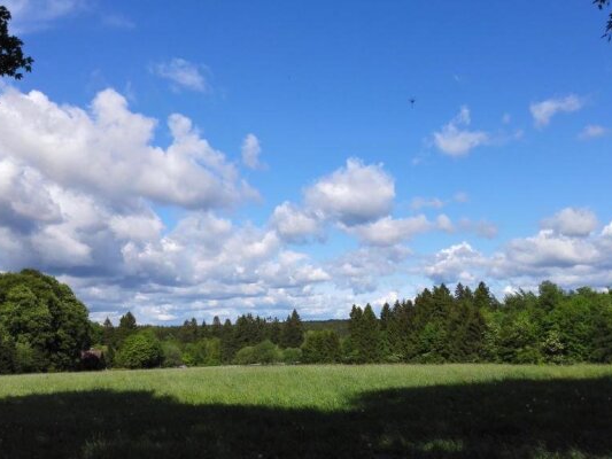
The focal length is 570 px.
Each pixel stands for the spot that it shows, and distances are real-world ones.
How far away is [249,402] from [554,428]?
1003 cm

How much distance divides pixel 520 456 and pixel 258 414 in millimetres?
7605

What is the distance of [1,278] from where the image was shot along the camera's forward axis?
79.2 metres

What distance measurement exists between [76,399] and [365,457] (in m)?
14.5

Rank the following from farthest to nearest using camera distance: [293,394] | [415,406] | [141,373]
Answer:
1. [141,373]
2. [293,394]
3. [415,406]

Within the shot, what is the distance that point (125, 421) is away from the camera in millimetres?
14462

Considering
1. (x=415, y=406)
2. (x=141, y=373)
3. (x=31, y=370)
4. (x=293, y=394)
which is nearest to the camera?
(x=415, y=406)

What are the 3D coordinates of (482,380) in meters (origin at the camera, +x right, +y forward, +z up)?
(6.87, 22.09, -5.86)

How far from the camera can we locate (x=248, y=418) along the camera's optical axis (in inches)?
564

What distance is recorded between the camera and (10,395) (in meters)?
23.5

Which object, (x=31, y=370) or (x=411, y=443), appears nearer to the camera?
(x=411, y=443)

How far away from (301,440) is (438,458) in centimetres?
310

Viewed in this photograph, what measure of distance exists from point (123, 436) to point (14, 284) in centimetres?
7517

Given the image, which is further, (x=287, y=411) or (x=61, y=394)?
(x=61, y=394)

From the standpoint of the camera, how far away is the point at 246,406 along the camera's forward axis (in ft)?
55.4

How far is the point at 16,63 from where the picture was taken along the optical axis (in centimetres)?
1194

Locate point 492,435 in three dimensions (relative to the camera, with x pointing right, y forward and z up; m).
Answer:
(3.63, 11.10, -4.02)

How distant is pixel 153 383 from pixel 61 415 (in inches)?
465

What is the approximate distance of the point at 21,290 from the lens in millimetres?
72746

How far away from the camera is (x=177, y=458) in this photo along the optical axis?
9.57 m

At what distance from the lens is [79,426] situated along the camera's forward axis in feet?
45.1

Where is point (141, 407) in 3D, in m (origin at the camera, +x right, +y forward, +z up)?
(-5.02, 17.56, -5.46)

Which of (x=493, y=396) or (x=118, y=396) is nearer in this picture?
(x=493, y=396)
